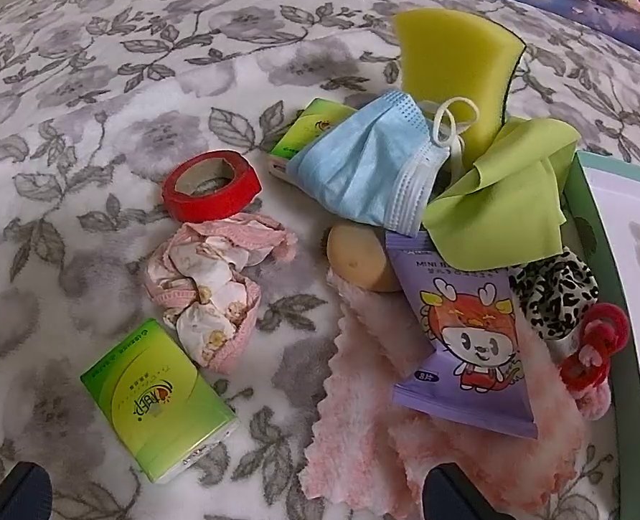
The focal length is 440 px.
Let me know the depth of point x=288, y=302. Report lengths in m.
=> ~0.225 m
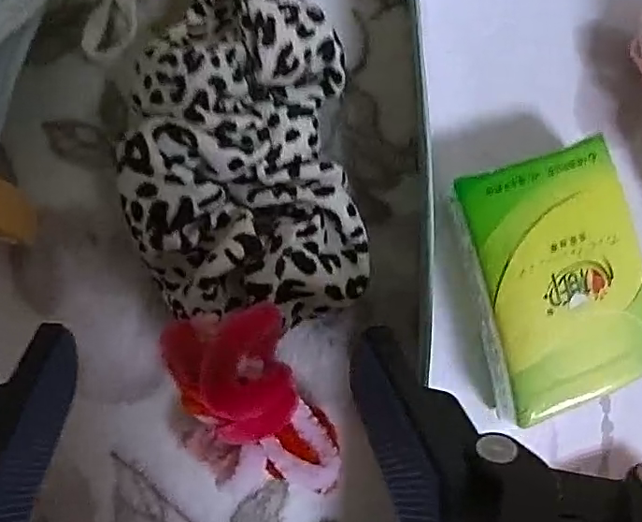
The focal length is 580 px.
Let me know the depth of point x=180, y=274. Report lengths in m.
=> ~0.144 m
